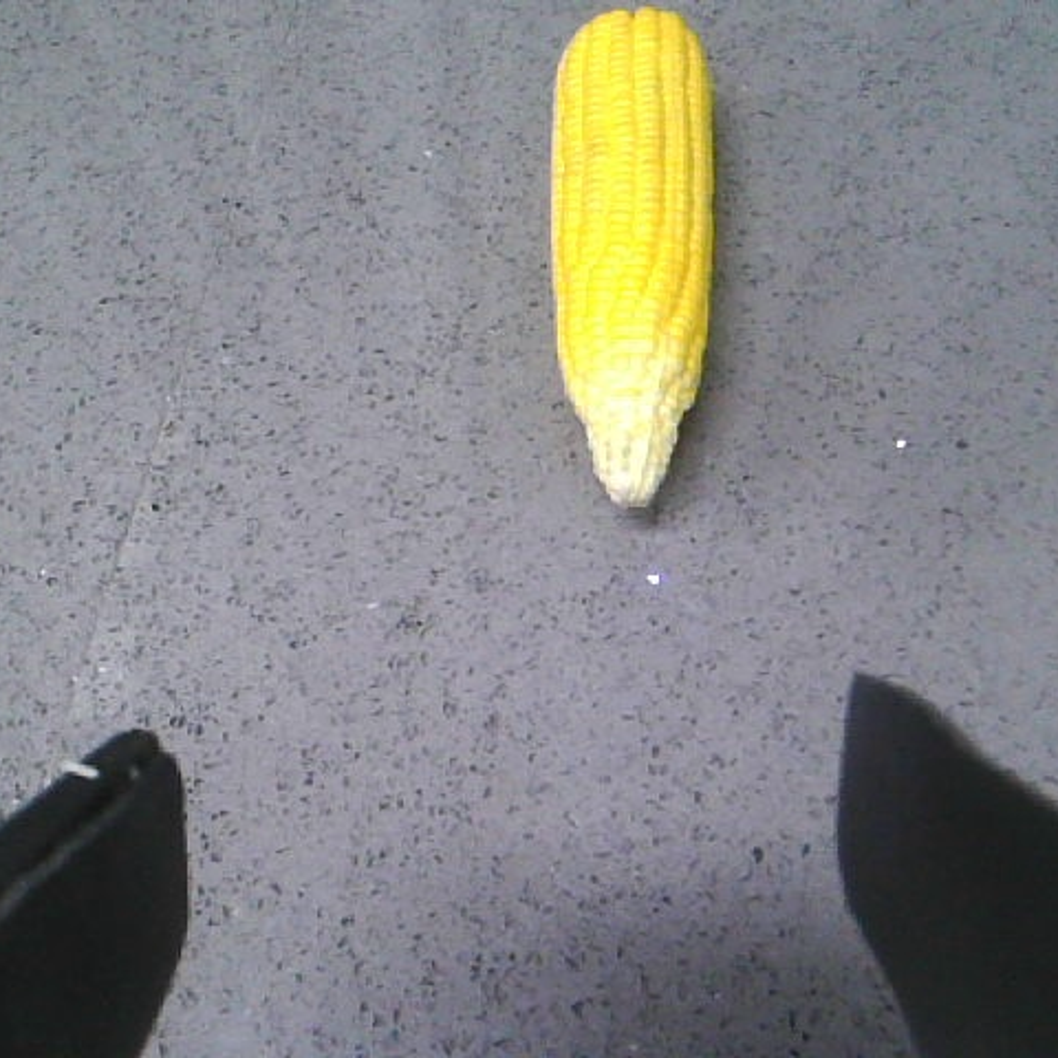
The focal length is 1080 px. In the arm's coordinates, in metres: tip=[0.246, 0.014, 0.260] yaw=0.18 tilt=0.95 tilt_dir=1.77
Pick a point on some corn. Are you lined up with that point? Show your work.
Corn: at (633, 230)
Spot straight below the gripper: (548, 1030)
Gap right in the image ≈ 0.032 m
Gap up in the image ≈ 0.196 m
Image right, in the arm's axes = (cos(yaw), sin(yaw)) = (cos(0.18), sin(0.18)) = (0.984, 0.179)
Image up, in the arm's axes = (-sin(yaw), cos(yaw)) = (-0.179, 0.984)
Move = gap right × image right + gap up × image up = 0.032 × (0.984, 0.179) + 0.196 × (-0.179, 0.984) = (-0.004, 0.199) m
New position = tip + move = (0.246, 0.014) + (-0.004, 0.199) = (0.242, 0.213) m
Distance to move = √((-0.004)² + 0.199²) = 0.199 m
Lined up (within 0.02 m)? 0.199 ≥ 0.02, so no
